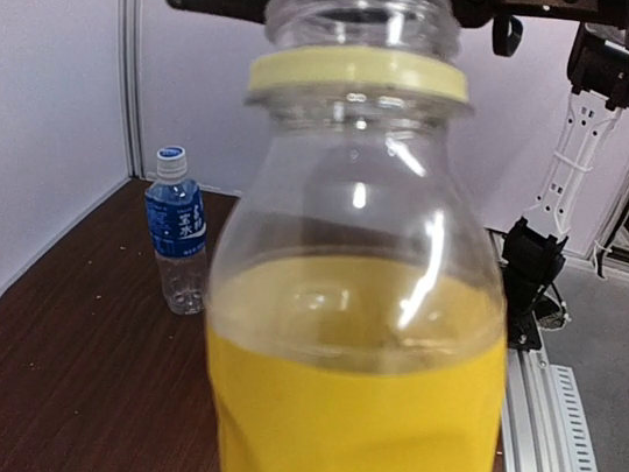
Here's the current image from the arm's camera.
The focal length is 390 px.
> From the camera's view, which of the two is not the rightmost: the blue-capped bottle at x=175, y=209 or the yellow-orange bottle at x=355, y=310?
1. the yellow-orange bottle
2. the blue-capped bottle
2.
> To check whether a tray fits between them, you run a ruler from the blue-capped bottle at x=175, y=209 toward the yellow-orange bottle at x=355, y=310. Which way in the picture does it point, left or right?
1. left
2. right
2.
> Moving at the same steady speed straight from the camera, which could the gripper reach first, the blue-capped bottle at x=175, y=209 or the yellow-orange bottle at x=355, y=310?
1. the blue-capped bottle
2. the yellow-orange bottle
2.
